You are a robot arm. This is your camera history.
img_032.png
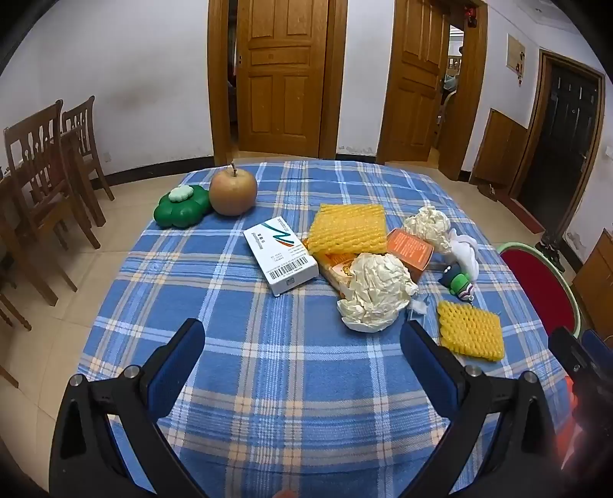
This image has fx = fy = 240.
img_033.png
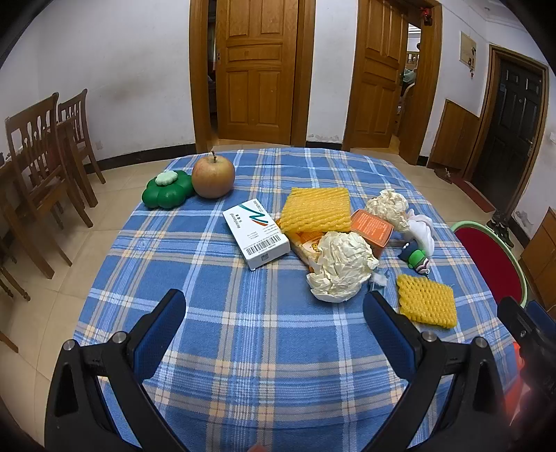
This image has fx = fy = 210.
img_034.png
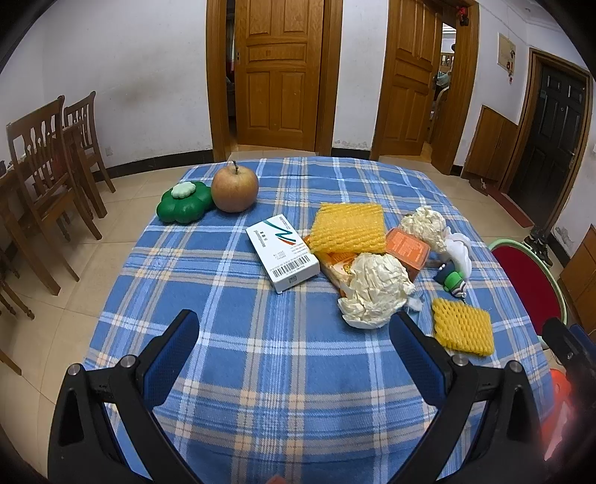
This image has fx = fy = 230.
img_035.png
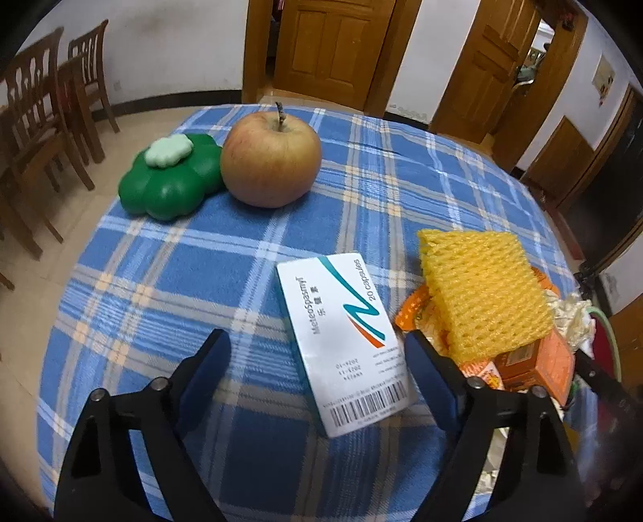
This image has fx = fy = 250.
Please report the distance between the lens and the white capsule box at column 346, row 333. 11.0cm
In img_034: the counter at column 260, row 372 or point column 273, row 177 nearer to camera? the counter at column 260, row 372
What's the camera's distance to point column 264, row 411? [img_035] 10.2cm
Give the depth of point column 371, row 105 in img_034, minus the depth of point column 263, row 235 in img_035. 135.6cm
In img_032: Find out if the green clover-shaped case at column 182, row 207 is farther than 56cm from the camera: no
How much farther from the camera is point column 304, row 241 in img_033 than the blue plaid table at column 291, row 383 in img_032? 6.9cm
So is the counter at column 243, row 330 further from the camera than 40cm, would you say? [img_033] no
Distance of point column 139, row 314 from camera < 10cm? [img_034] no
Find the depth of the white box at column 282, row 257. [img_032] 23.0cm
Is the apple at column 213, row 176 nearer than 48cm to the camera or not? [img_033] yes
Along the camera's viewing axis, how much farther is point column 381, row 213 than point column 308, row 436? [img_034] 11.4cm
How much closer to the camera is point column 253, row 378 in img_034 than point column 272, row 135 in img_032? 178.7cm
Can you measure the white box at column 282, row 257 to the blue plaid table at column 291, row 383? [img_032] 11.9cm
